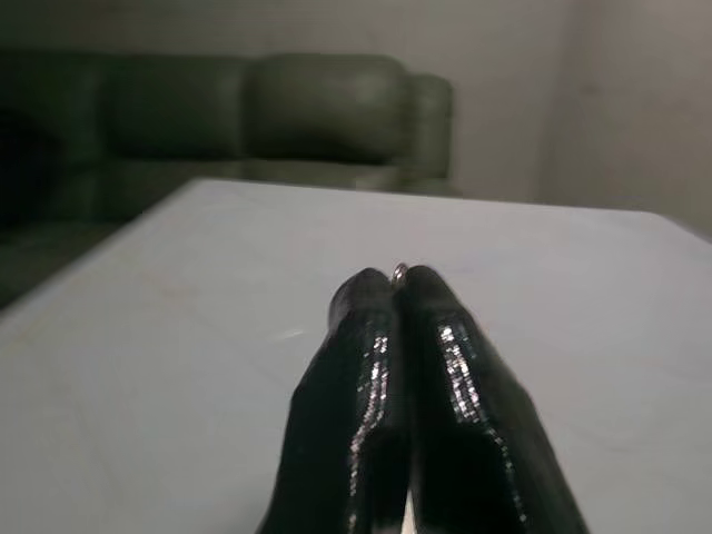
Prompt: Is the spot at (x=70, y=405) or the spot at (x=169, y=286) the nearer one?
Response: the spot at (x=70, y=405)

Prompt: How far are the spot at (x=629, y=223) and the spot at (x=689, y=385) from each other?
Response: 25.1 inches

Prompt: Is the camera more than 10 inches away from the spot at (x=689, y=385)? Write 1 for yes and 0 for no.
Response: 1

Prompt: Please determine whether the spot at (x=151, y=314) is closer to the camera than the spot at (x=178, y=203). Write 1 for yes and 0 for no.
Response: 1

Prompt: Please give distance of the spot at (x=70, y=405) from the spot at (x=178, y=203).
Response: 23.2 inches

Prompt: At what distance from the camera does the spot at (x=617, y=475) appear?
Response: 9.7 inches

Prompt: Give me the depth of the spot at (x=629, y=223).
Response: 34.0 inches

